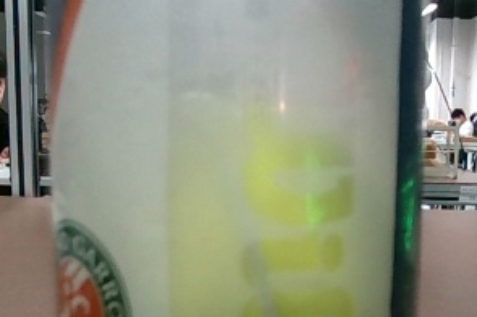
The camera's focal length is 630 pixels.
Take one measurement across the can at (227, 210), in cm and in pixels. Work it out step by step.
Physical span ≈ 6.4 cm
Opposite edges: (54, 210), (421, 210)
Apparent span = 421 − 54 = 367 px
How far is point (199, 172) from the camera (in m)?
0.094
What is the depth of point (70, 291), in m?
0.108
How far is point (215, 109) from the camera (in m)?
0.092
